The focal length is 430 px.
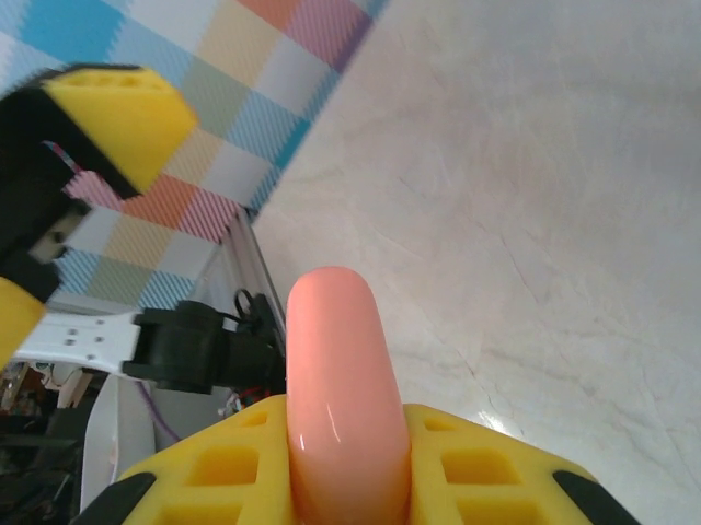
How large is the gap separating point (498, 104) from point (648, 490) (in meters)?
0.282

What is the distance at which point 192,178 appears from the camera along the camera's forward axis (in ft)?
2.182

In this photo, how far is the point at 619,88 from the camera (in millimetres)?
276

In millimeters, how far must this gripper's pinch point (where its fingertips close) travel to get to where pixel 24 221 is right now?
179

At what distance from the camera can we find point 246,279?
0.616m

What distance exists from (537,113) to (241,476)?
0.331m

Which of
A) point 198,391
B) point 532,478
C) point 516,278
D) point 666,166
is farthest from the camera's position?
point 198,391

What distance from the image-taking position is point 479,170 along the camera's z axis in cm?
34.8

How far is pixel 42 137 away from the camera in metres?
0.186

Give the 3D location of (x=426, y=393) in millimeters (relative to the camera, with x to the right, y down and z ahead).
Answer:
(61, 98, 325)

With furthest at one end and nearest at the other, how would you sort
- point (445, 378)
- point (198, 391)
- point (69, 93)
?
point (198, 391)
point (445, 378)
point (69, 93)

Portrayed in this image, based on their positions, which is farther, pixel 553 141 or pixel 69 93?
pixel 553 141

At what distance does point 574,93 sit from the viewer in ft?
0.985

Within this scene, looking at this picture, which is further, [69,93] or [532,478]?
[69,93]

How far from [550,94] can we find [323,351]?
0.315 metres

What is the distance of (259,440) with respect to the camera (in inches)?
2.88

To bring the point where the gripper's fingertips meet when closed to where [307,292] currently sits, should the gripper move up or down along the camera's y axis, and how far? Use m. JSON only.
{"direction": "up", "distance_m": 0.029}

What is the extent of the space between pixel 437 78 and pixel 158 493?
0.437 metres

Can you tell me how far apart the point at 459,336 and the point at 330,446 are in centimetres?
26.5

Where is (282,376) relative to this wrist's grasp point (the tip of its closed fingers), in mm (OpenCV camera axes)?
(-71, 89, 380)

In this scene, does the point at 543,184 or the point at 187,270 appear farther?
the point at 187,270

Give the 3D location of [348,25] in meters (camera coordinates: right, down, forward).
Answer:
(0.005, -0.344, 0.617)

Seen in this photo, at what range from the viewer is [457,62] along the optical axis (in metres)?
0.405

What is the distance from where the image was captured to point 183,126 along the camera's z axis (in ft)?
0.577

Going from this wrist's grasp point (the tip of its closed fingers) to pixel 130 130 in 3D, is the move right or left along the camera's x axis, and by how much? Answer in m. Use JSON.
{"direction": "left", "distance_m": 0.089}

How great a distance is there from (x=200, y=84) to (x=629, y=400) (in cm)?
59.8

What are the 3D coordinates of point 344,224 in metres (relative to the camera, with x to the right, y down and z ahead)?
(-0.001, -0.043, 0.472)
